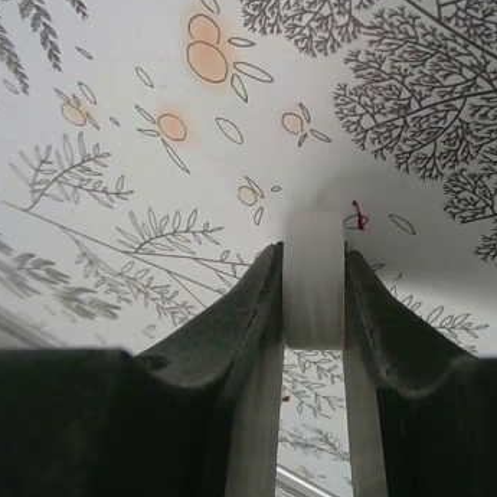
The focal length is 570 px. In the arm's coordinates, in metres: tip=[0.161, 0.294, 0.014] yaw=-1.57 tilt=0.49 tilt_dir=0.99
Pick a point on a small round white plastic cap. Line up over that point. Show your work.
Small round white plastic cap: at (314, 258)
Going straight down, the gripper lands at: (319, 250)
Error right in the picture ≈ 0.005 m
Error up in the picture ≈ 0.009 m
Picture right, in the arm's axes = (cos(yaw), sin(yaw)) = (cos(-1.57), sin(-1.57)) = (0.001, -1.000)
Picture up, in the arm's axes = (-sin(yaw), cos(yaw)) = (1.000, 0.001)
Move = error right · picture right + error up · picture up = 0.005 · (0.001, -1.000) + 0.009 · (1.000, 0.001) = (0.009, -0.005) m
Goal = tip + move = (0.161, 0.294) + (0.009, -0.005) = (0.170, 0.289) m
Length of the move = √(0.009² + (-0.005)²) = 0.010 m
Already lined up (within 0.02 m)? 0.010 < 0.02, so yes
